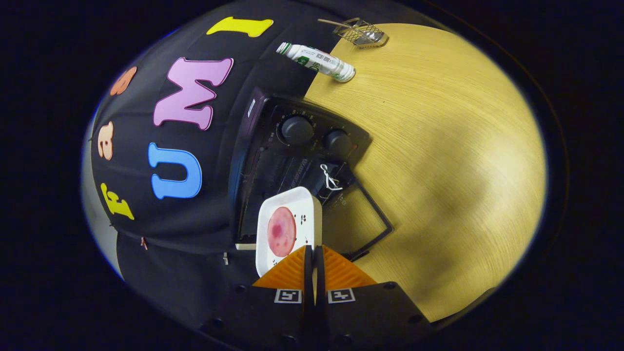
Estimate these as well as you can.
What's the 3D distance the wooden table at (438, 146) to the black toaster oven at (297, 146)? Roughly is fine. 198mm
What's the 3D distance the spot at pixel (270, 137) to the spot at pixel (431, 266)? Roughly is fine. 302mm
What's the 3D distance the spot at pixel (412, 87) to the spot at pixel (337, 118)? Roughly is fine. 165mm
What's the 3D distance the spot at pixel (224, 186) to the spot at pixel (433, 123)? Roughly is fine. 823mm
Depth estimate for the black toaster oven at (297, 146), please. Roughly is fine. 200mm
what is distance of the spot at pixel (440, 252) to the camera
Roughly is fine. 149mm
